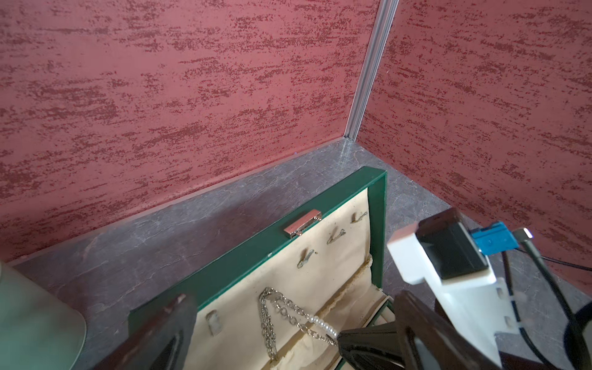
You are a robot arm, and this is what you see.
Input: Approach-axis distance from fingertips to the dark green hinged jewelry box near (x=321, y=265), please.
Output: about 9.3 cm
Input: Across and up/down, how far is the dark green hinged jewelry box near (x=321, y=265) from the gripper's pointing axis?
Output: 2.9 cm right / 7.9 cm down
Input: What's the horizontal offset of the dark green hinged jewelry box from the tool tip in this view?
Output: 2.9 cm right
